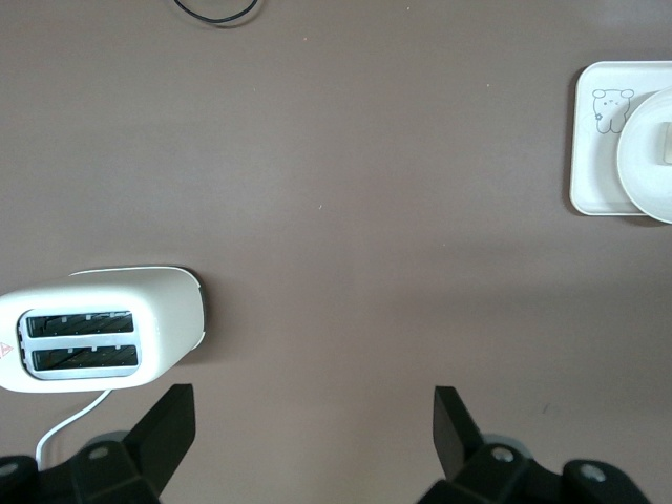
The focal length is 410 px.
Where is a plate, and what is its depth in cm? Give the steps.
Pixel: (645, 173)
Opposite edges: (644, 101), (644, 212)
Apparent size = 212 - 101 = 111 px
True size ≈ 16.1 cm
Depth = focal length × true size / apparent size = 410 × 16.1 / 111 = 59.5 cm
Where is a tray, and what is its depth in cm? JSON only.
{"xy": [612, 88], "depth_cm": 59.3}
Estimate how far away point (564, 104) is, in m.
0.60
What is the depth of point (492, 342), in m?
0.64
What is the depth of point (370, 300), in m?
0.63
